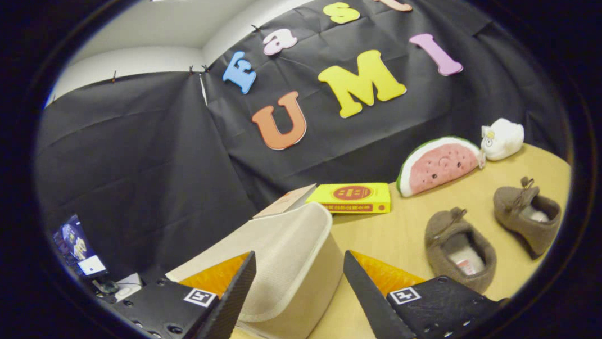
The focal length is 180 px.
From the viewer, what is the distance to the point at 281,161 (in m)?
1.01

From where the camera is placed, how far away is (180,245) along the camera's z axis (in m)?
0.73

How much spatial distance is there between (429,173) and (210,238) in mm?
1080

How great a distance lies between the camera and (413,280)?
0.248 ft

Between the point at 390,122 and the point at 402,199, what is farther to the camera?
the point at 390,122

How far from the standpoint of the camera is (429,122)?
0.64 meters

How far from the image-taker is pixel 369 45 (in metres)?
0.65

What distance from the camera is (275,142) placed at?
1.01m

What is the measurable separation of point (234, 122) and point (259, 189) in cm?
51.9

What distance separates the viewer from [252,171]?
1089 millimetres

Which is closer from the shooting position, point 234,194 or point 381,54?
point 381,54

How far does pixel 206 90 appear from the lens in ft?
3.53

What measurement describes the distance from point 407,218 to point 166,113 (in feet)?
4.41

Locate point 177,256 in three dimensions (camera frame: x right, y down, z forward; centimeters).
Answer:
(-67.8, 53.7, 69.8)

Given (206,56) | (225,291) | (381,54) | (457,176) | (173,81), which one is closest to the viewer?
(225,291)

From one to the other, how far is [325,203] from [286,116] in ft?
2.06

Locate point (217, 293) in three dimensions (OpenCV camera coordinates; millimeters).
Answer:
(-49, 81, 70)

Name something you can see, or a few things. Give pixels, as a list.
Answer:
- storage box (289,271)
